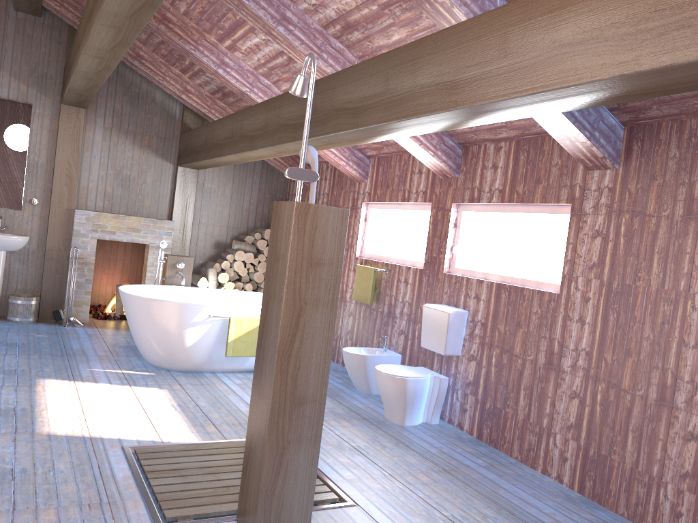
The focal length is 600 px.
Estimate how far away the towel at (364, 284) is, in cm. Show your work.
Edge pixels: (366, 266), (361, 302)
Real size ≈ 36.3 cm
Size in pixels = √((366 − 361)² + (302 − 266)²) = 36 px
Depth = focal length × real size / size in pixels = 600 × 36.3 / 36 = 605.0 cm
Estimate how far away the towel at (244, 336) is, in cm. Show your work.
Edge pixels: (242, 317), (242, 356)
Real size ≈ 35.0 cm
Size in pixels = 356 − 317 = 39 px
Depth = focal length × real size / size in pixels = 600 × 35.0 / 39 = 538.5 cm
